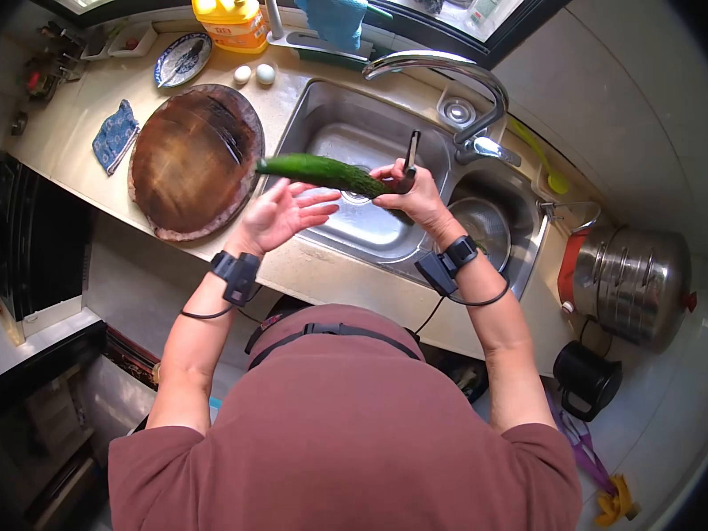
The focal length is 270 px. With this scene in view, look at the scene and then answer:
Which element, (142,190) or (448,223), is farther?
(142,190)

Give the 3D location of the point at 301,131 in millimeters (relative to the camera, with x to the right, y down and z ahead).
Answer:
(-131, -339, 620)

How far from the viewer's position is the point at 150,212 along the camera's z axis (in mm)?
500

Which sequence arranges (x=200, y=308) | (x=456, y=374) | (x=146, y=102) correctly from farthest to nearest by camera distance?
(x=456, y=374), (x=146, y=102), (x=200, y=308)

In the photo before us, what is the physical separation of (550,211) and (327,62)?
0.698 metres

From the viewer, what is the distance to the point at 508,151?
473 mm

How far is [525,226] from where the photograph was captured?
66.5cm

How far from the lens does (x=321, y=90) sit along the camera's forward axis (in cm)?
54.5

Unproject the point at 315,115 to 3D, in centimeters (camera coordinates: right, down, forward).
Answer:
(-9.3, -36.7, 59.3)

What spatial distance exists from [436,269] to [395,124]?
429 millimetres

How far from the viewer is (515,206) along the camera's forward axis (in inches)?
26.72

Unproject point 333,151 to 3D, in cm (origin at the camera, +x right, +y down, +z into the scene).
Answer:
(-5.6, -32.4, 72.4)

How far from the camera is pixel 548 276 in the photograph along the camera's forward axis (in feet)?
2.068

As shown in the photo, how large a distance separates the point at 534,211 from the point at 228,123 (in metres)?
0.799

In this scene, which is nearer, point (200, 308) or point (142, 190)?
point (200, 308)

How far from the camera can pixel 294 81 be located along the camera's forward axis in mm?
518

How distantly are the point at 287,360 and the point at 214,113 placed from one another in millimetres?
540

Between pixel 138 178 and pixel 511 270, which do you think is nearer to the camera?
pixel 138 178

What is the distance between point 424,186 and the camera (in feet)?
1.246

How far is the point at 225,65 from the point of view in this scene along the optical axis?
48.3 cm

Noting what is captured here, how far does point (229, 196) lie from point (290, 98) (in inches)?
10.35

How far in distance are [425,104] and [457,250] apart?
39.1cm

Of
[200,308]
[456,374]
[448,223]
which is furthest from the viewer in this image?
[456,374]
